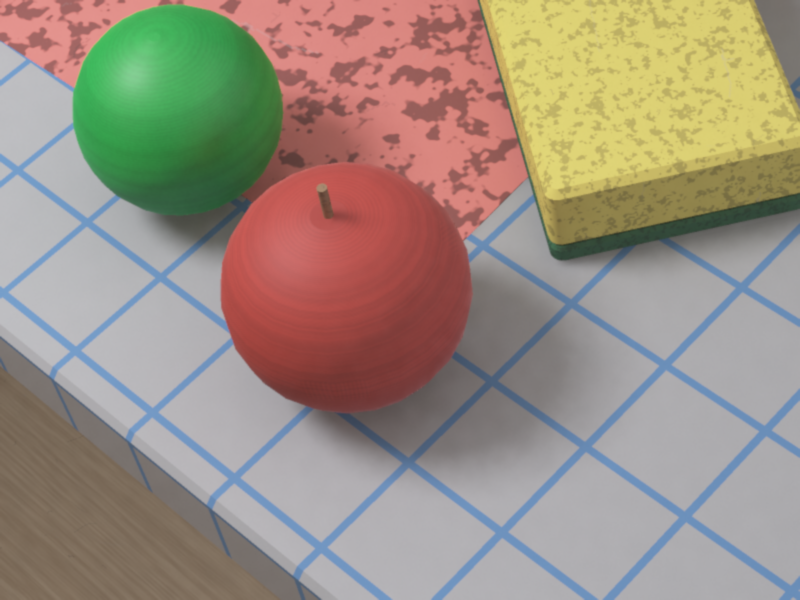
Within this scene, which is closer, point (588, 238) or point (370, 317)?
point (370, 317)

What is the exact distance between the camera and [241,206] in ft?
1.76

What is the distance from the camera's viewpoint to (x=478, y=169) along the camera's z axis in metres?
0.54

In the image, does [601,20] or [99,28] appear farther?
[99,28]

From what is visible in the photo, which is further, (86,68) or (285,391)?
(86,68)

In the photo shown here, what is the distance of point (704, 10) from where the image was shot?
52.0 cm

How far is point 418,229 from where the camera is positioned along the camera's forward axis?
1.504ft

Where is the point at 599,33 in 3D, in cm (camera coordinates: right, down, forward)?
(5.4, -7.2, 52.0)

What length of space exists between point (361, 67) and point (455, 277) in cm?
12.0

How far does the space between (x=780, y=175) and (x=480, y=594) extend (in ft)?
0.44

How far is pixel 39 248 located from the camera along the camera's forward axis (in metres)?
0.54

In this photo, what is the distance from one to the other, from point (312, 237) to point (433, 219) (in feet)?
0.10

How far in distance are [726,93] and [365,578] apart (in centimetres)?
15.7

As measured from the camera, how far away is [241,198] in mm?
540

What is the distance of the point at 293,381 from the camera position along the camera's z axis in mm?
462

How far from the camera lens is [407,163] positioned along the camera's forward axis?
53.9 centimetres

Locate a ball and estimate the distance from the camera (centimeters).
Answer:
(177, 110), 49.5 centimeters

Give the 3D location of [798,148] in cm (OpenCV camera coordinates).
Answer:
(10.1, -3.9, 49.1)
